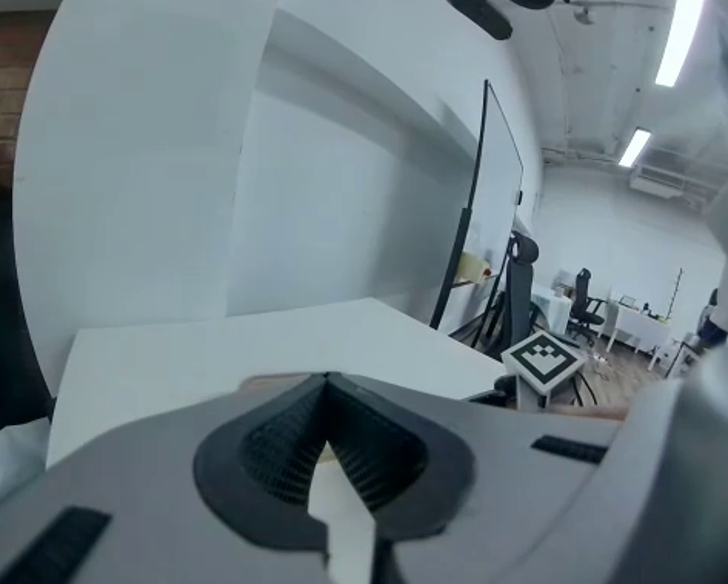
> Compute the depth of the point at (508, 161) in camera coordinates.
Approximately 114.2 cm.
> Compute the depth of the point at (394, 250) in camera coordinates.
Approximately 111.9 cm.
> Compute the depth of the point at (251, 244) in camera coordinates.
Approximately 59.8 cm.
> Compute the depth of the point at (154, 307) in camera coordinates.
Approximately 32.7 cm.
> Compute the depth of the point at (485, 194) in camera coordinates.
Approximately 94.1 cm.
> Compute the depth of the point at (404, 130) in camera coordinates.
Approximately 86.7 cm.
